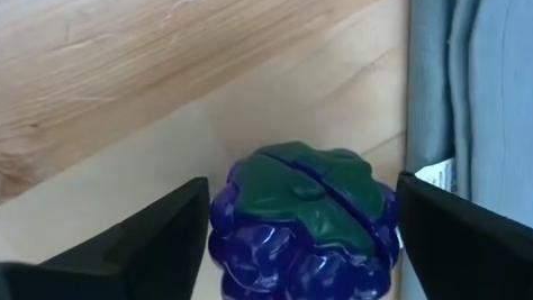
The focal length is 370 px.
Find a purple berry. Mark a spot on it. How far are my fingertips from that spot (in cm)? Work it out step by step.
Where the fingertips would meet: at (299, 192), depth ≈ 11.0 cm
Purple berry: at (238, 248), depth ≈ 8.5 cm
Ahead = object depth - fingertip depth = 8.5 - 11.0 = -2.5 cm
Right of the fingertips ≈ -1.6 cm
Down from the fingertips ≈ 0.9 cm
Total distance = sqrt(ahead^2 + right^2 + down^2) = sqrt((-2.5)^2 + (-1.6)^2 + 0.9^2) = 3.1 cm
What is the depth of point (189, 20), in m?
0.101
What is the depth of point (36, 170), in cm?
10.2
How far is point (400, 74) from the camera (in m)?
0.119
